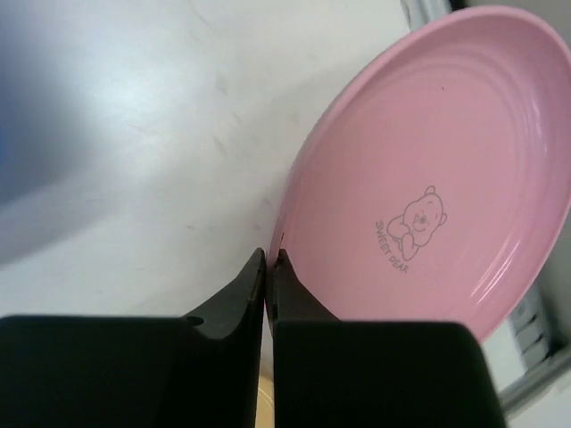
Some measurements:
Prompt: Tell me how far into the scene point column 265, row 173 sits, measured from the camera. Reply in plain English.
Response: The camera sees point column 265, row 173 at a depth of 28.3 centimeters.

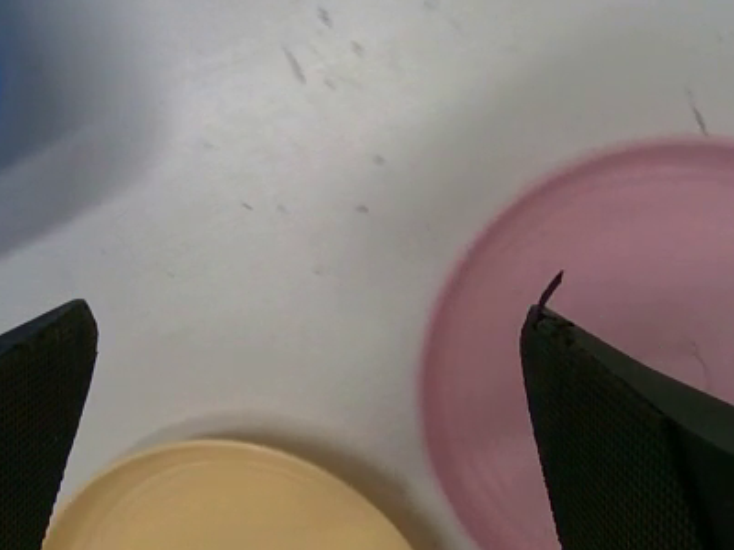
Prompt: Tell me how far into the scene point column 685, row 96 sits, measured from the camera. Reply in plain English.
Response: The camera sees point column 685, row 96 at a depth of 28.8 centimeters.

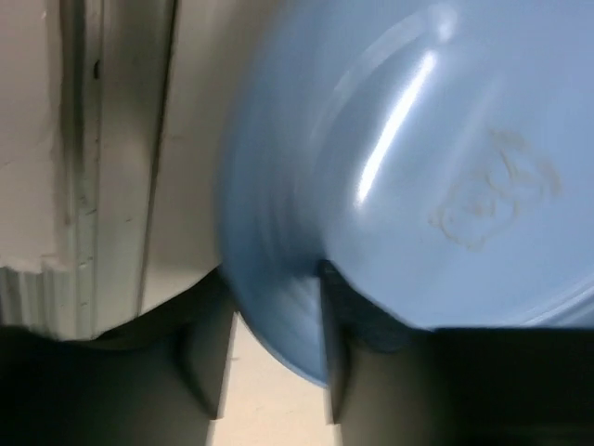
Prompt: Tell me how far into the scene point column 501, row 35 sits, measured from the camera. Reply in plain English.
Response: The camera sees point column 501, row 35 at a depth of 10.9 centimeters.

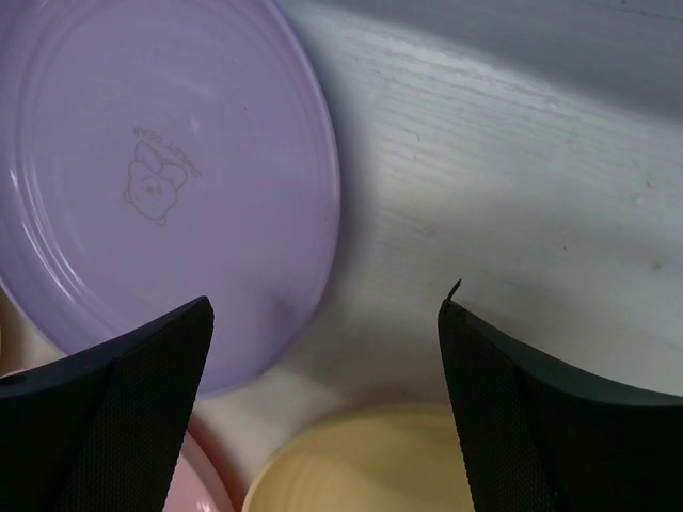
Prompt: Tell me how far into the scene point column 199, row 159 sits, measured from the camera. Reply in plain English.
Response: The camera sees point column 199, row 159 at a depth of 18.8 centimeters.

